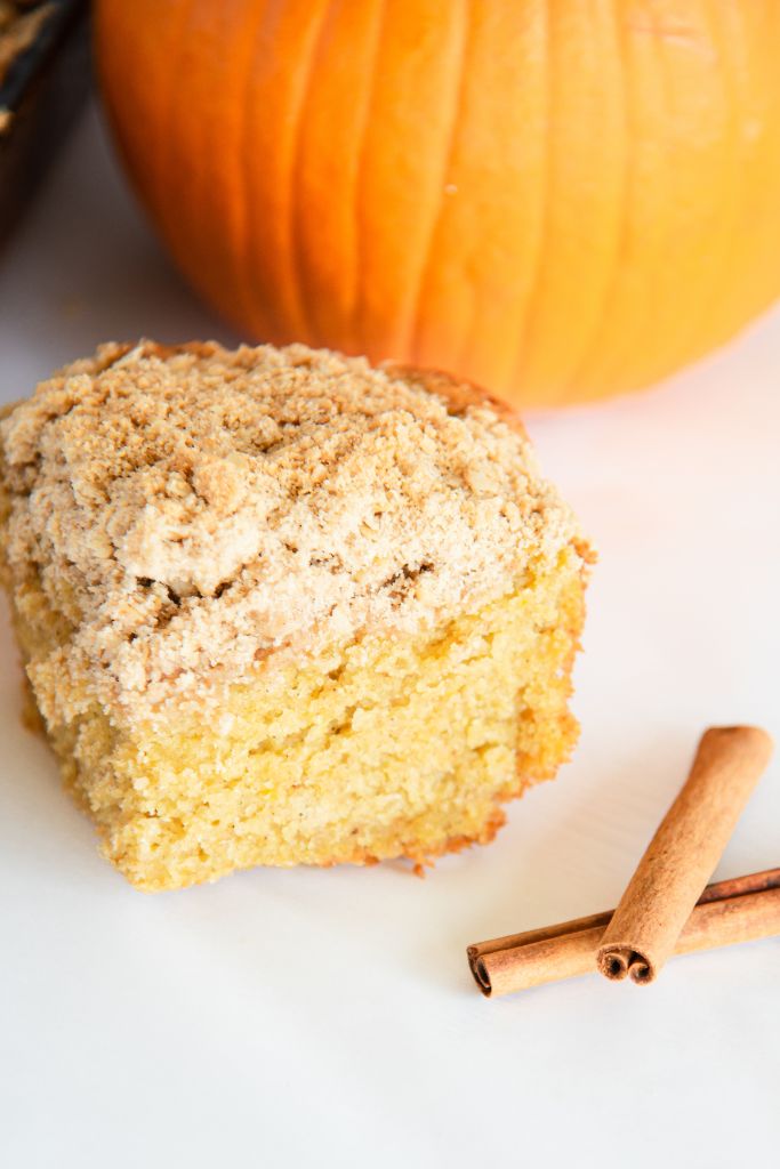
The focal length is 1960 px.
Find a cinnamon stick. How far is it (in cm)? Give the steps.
Location: (683, 853)
Edges: (616, 978), (748, 728)
Size in the image = √((748 - 616)² + (978 - 728)²) = 283 px
Actual size ≈ 4.5 cm
Depth = focal length · actual size / size in the image = 1960 · 4.5 / 283 = 31.2 cm
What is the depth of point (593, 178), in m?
0.347
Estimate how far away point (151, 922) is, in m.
0.309
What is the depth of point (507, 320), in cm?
36.5
